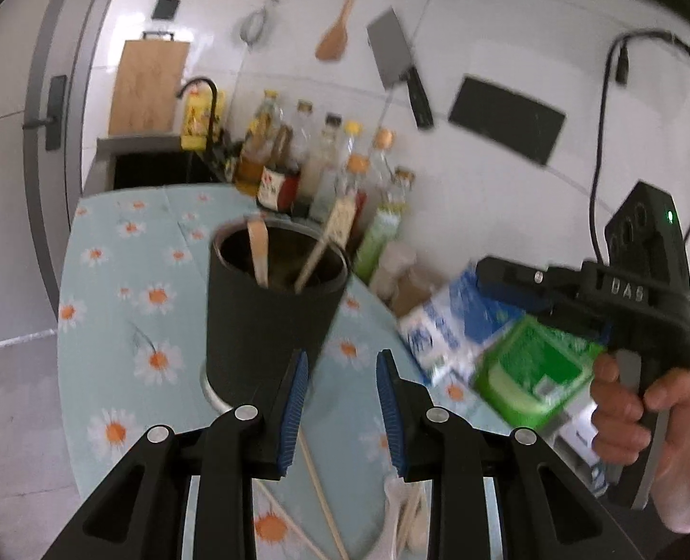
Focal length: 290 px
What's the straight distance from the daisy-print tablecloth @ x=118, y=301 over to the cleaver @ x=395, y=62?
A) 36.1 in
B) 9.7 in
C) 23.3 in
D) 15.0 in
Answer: C
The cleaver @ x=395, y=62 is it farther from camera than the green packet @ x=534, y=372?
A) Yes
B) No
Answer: A
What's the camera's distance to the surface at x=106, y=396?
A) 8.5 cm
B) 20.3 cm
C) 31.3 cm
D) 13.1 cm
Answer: B
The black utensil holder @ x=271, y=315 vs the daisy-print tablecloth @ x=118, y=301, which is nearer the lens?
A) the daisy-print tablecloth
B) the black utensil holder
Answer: B
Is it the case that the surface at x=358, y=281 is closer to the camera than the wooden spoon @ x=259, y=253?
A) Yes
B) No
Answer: B
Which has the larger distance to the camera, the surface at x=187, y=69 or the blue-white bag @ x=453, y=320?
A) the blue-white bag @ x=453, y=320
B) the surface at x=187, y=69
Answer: B
